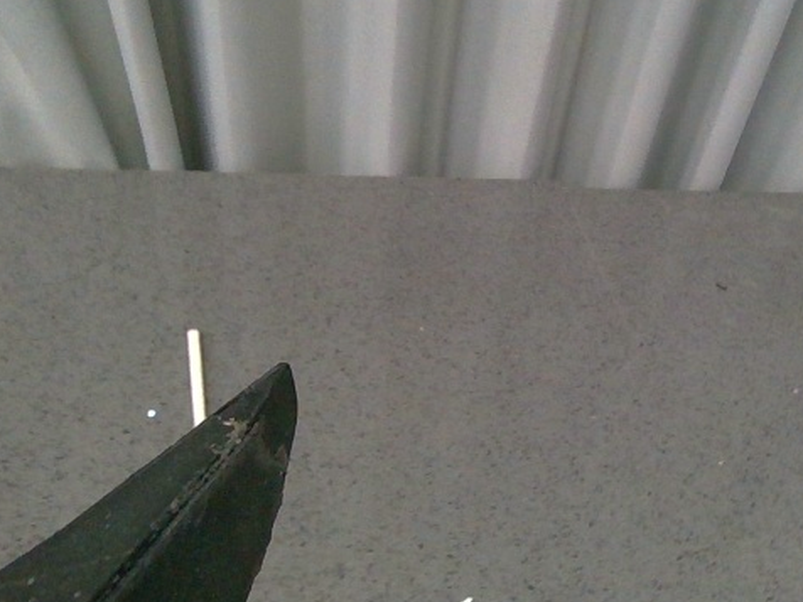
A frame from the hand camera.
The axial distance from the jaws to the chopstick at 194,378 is 10 in.
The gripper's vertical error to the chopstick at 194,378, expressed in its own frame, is 9 in down.
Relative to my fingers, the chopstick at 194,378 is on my left.
